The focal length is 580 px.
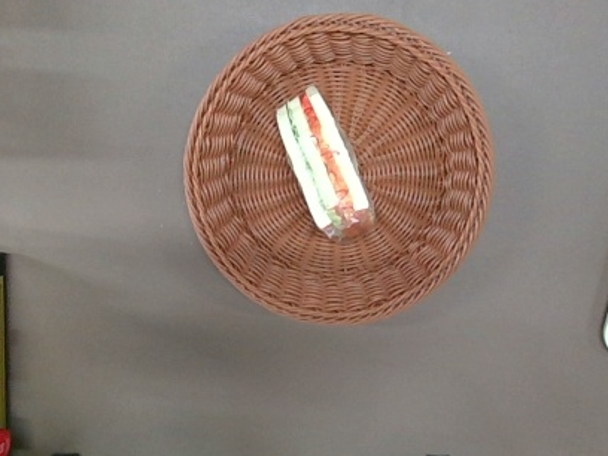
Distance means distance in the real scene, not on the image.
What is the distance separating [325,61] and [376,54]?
0.165ft

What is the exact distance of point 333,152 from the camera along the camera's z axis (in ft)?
1.695

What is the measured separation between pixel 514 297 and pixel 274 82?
34.3cm

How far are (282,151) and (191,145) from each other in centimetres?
9.2

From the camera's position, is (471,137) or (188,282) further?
(188,282)

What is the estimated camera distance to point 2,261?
62.9 centimetres

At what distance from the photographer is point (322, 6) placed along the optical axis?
58.5 centimetres

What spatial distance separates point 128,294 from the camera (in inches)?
25.25

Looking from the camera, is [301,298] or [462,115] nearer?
[462,115]

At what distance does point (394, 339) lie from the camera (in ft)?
2.110

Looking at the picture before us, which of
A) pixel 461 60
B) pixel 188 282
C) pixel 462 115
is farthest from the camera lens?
pixel 188 282

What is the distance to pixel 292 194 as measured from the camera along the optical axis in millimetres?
608

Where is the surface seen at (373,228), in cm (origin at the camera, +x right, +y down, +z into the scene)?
(7.2, 0.2, 60.8)

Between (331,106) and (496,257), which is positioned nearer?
(331,106)

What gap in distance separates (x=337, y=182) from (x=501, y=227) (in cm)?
22.0

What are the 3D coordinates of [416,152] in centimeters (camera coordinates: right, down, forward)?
(11.3, -7.5, 59.3)

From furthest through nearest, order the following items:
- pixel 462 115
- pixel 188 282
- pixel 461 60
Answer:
pixel 188 282
pixel 461 60
pixel 462 115

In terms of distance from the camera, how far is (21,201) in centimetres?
62.6

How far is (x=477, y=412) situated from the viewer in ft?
2.154

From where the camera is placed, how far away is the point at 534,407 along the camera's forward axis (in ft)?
2.144

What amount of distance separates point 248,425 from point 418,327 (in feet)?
0.757

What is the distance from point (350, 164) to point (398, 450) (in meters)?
0.365

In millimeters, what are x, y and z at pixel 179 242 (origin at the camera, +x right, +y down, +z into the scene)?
(-135, 16, 630)
